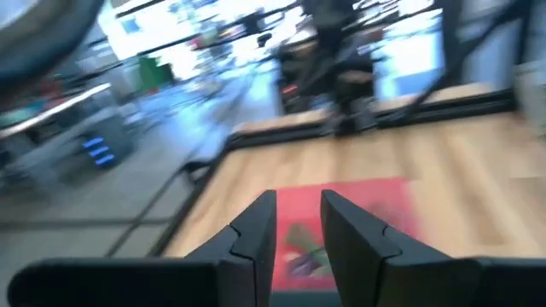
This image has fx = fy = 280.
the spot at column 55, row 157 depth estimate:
3.75 metres
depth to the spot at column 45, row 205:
3.26 metres
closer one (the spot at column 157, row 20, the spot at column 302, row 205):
The spot at column 302, row 205
